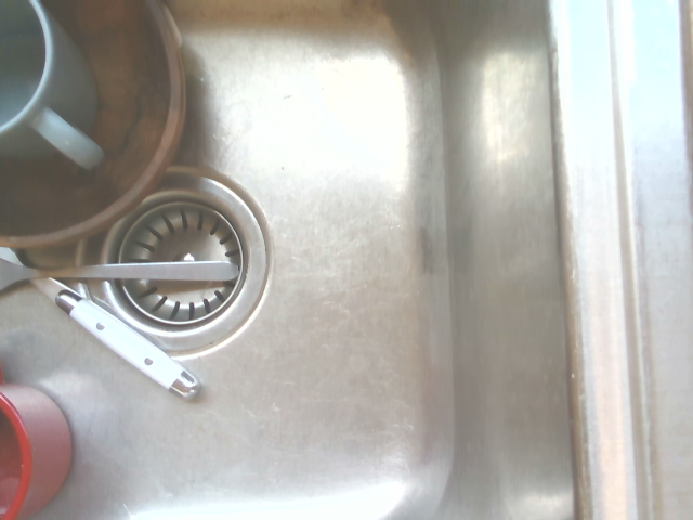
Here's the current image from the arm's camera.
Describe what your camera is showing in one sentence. A stainless steel sink seen from above, with a grey mug in a brown bowl, two utensils by the drain and a red cup at the lower left.
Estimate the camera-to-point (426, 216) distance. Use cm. It's roughly 40.0 cm from the lens.
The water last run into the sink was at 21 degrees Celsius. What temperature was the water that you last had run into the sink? The water was at 21 degrees Celsius.
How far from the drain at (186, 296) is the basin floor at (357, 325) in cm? It comes to 10.7 cm.
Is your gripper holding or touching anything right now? No gripper is visible in the photo, and nothing appears to be held.
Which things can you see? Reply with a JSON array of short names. ["metal sink", "drain strainer", "brown bowl", "grey mug", "metal utensil handle", "white-handled utensil", "red cup"]
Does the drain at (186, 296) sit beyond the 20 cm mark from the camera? Yes
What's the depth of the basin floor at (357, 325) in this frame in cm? It's roughly 40.1 cm from the lens.
